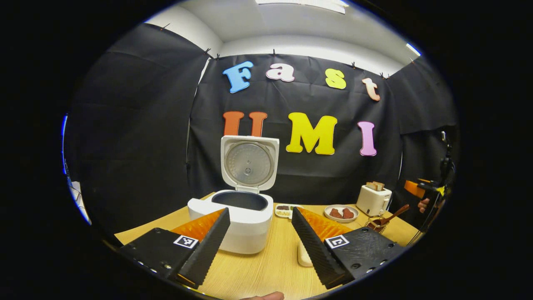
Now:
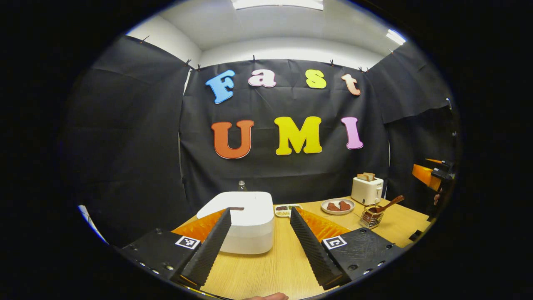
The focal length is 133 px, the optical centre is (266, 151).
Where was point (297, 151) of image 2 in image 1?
[308, 150]
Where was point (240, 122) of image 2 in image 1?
[253, 113]
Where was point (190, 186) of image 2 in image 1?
[193, 174]
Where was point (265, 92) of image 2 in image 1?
[282, 86]
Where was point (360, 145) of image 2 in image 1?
[374, 152]
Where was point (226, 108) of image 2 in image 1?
[241, 98]
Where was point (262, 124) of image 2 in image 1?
[275, 118]
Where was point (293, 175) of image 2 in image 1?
[300, 174]
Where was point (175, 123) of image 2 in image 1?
[188, 108]
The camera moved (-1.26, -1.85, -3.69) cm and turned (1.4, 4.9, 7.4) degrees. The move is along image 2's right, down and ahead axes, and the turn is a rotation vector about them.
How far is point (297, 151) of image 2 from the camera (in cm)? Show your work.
In image 1: (308, 150)
Lens distortion: small
Without the rotation = (308, 150) rotated by (-1.4, -4.9, -7.4) degrees = (296, 149)
Shift in y = 149 - 151 = -2 px, too small to triangulate
Estimated depth ≈ 89.6 cm
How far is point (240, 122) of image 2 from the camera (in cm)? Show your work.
In image 1: (253, 113)
Lens distortion: too large to triangulate
Estimated depth ≈ 90.1 cm
